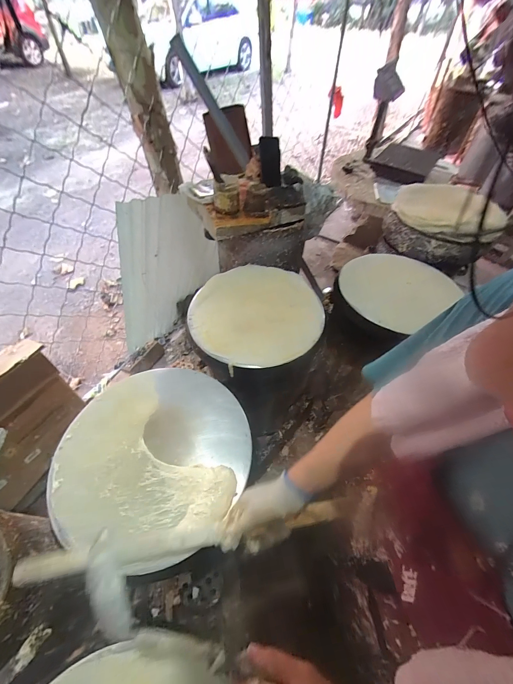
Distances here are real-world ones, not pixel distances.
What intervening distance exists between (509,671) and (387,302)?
2.470 ft

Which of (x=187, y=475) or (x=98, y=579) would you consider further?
(x=187, y=475)

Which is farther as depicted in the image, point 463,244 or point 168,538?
point 463,244

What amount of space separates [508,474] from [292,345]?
57.8 centimetres

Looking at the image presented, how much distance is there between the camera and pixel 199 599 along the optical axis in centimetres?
61.4

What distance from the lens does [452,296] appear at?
2.477 feet

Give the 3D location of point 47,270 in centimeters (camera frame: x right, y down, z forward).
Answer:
(-173.8, -59.5, 233.9)

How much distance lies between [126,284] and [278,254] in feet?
2.402

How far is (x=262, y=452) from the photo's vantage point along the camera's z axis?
1076 millimetres

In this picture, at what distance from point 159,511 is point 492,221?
135.3 centimetres

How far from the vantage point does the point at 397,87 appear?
1.460 metres

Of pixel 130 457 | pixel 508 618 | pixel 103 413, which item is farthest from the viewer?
pixel 103 413

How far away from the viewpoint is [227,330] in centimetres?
79.5

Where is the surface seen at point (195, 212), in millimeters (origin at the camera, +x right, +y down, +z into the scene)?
(-233, -495, 1083)

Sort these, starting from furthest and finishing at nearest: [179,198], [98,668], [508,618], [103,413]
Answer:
1. [179,198]
2. [103,413]
3. [98,668]
4. [508,618]

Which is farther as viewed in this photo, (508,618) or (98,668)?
(98,668)

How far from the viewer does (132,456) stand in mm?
558

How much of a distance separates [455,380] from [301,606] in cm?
122.1

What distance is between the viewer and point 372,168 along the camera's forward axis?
1596 millimetres

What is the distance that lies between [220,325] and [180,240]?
60.0 cm

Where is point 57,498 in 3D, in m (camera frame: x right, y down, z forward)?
(-0.363, 0.285, 0.514)

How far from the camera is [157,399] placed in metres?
0.641

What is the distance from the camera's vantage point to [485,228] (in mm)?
1019
